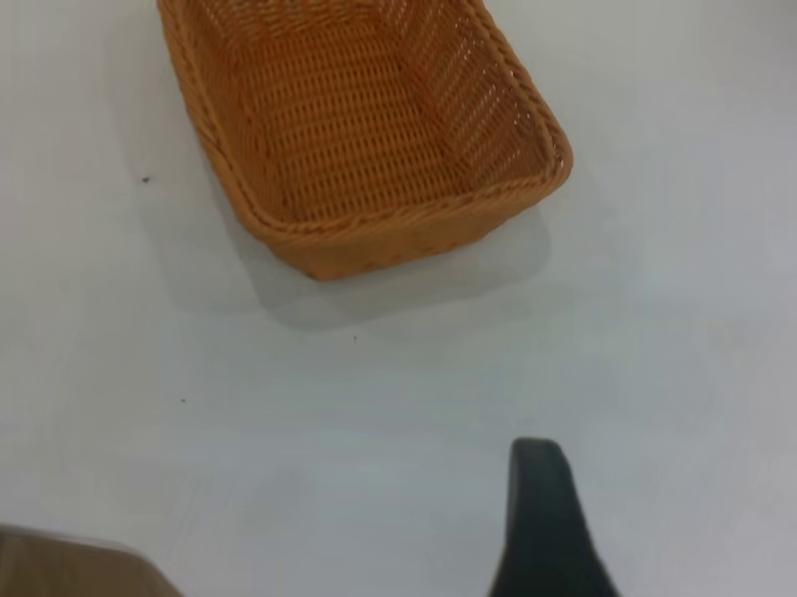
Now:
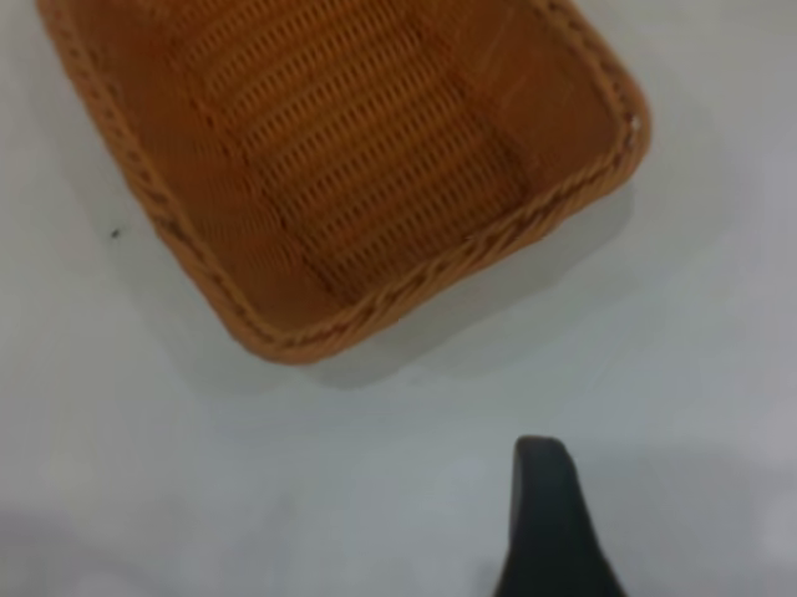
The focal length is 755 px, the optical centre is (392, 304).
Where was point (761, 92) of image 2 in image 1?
[656, 207]
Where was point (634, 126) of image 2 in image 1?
[561, 164]
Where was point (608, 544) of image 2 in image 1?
[479, 486]
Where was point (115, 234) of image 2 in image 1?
[145, 180]
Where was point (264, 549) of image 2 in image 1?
[195, 431]
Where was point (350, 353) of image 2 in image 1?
[309, 305]
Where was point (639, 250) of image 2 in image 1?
[548, 286]
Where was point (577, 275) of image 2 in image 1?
[498, 292]
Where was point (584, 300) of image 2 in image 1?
[500, 309]
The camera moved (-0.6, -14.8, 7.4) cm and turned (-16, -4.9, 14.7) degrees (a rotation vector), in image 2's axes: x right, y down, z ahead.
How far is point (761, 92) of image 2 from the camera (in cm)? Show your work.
In image 1: (656, 207)
Lens distortion: small
Without the rotation = (656, 207) rotated by (16, 4.9, -14.7) degrees = (693, -111)
Shift in y = -111 - 92 = -203 px
Pixels from centre = -111 - 304 = -415 px
Depth = (focal length × move down - pixels from centre × move ahead) / shift = (755 × (-14.8) - (-415) × 7.4) / (-203) = (-11174 - (-3071)) / (-203) = -8103 / (-203) = 39.9 cm
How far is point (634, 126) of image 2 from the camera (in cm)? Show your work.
In image 1: (561, 164)
Lens distortion: small
Without the rotation = (561, 164) rotated by (16, 4.9, -14.7) degrees = (576, -131)
Shift in y = -131 - 126 = -257 px
Pixels from centre = -131 - 304 = -435 px
Depth = (focal length × move down - pixels from centre × move ahead) / shift = (755 × (-14.8) - (-435) × 7.4) / (-257) = (-11174 - (-3219)) / (-257) = -7955 / (-257) = 31.0 cm
